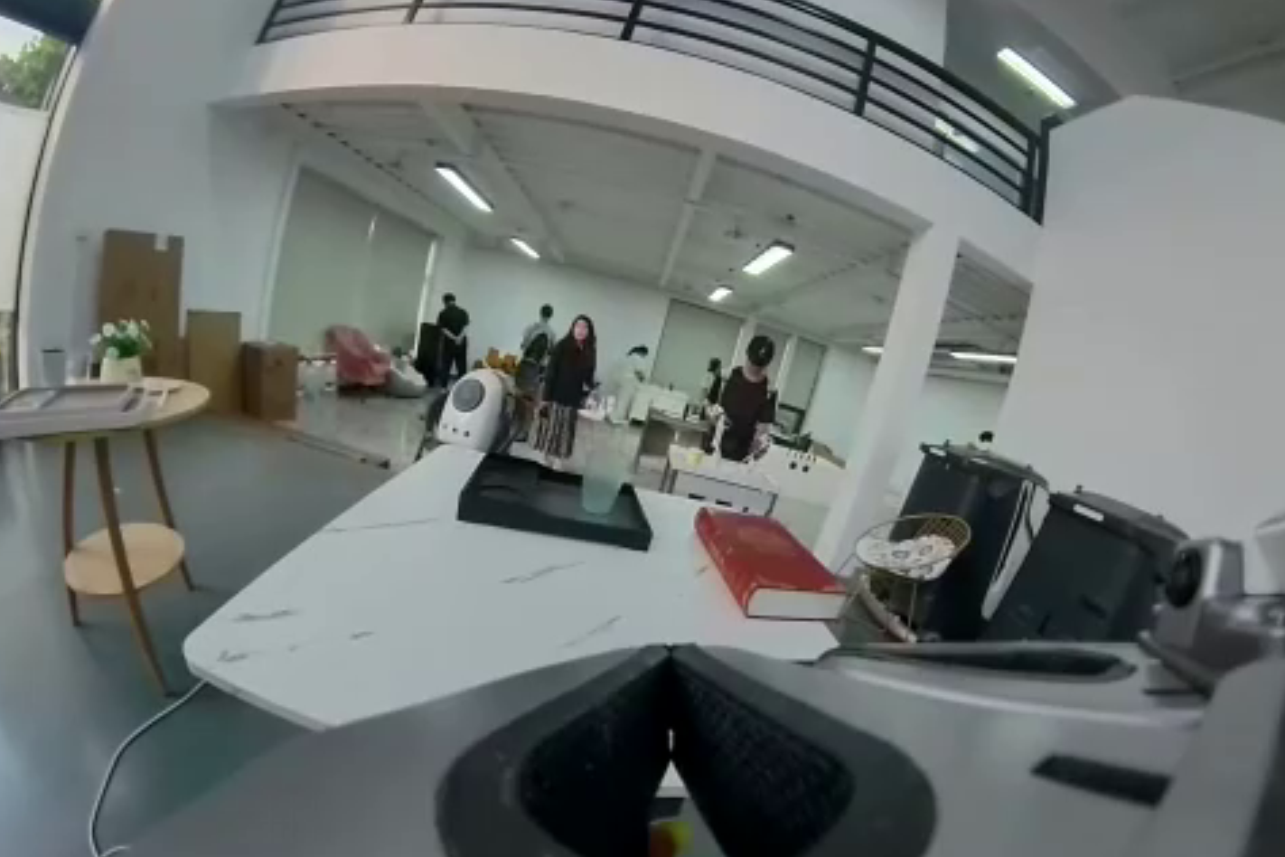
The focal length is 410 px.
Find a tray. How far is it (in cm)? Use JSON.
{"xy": [492, 497], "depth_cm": 62.0}
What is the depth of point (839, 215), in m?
2.895
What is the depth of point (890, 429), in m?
2.362
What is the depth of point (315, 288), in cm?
364.4
